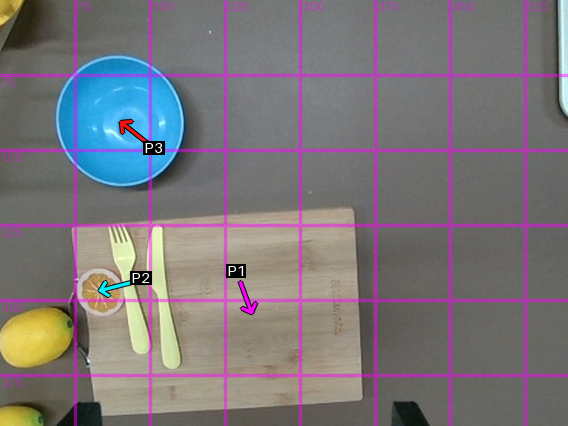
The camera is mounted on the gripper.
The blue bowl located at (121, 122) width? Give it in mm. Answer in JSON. {"value_mm": 136}
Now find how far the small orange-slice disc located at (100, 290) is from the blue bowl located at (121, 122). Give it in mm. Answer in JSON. {"value_mm": 198}
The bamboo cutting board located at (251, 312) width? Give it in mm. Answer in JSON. {"value_mm": 324}
